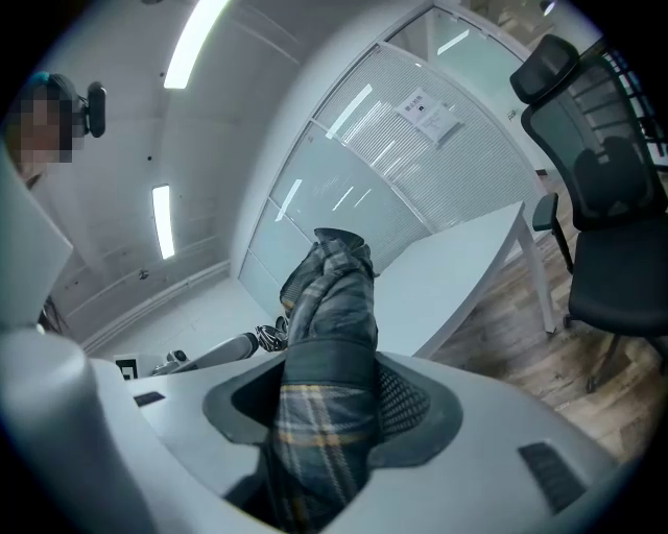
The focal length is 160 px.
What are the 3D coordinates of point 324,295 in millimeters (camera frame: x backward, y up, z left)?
(-94, -16, 6)

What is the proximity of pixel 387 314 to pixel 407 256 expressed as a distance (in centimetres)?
63.1

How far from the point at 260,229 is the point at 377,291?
194.2cm

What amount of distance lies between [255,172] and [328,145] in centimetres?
111.8

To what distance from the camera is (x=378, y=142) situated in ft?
3.771

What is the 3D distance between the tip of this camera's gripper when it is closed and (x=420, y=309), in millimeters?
516

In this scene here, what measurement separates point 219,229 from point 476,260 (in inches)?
138.76

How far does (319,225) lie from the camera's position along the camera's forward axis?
174.9 centimetres

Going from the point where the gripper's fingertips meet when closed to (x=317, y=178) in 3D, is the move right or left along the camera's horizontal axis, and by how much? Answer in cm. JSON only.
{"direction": "left", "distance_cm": 16.8}

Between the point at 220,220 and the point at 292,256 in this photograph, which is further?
the point at 220,220

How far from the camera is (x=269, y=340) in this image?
68.67 inches

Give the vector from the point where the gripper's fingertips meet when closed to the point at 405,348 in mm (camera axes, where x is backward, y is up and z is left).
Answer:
(-294, -175, -210)

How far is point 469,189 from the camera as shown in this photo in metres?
0.987

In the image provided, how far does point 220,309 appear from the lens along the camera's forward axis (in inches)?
100.16

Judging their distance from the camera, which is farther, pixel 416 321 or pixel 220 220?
pixel 220 220

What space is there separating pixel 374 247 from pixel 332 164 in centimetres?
94.9

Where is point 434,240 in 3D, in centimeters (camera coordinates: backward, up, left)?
(-92.3, 18.8, -65.6)

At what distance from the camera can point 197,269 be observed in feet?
8.559

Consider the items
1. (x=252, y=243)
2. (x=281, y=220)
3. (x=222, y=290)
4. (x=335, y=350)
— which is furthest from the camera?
(x=222, y=290)

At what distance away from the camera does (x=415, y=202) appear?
1238 mm

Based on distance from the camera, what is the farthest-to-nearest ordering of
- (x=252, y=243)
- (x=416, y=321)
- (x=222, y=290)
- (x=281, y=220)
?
(x=222, y=290), (x=252, y=243), (x=281, y=220), (x=416, y=321)

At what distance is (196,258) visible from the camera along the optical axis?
245.9cm

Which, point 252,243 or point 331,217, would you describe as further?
point 252,243

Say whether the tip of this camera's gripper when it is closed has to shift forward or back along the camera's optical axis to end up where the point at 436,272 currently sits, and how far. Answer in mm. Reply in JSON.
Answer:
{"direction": "forward", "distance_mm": 505}

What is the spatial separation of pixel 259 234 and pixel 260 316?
167.7 centimetres

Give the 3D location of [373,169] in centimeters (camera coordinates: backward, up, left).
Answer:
(-127.7, 90.9, -35.3)

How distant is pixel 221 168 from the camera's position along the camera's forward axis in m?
2.022
